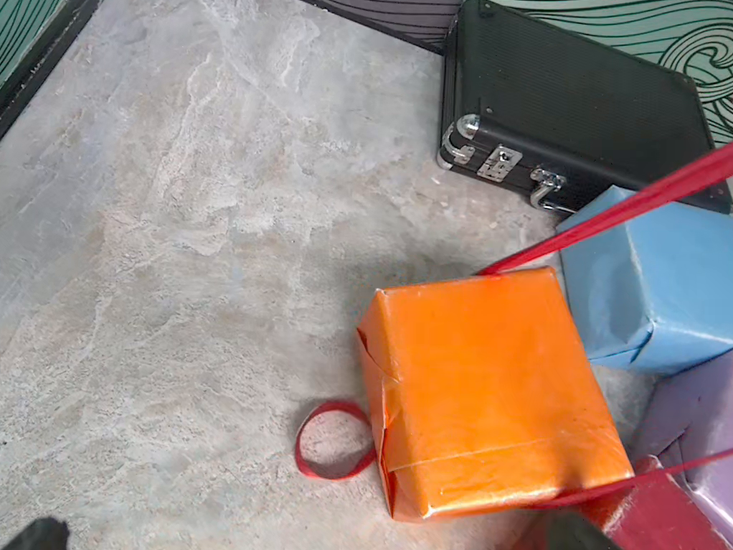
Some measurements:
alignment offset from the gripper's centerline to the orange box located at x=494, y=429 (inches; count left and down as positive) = [-4.6, 5.3]
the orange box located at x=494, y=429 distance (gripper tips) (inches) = 9.3
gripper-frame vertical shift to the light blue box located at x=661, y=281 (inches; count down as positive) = 4.0
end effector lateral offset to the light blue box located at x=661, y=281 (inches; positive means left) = -11.2
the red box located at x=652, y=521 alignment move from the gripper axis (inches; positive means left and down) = [-8.4, 7.1]
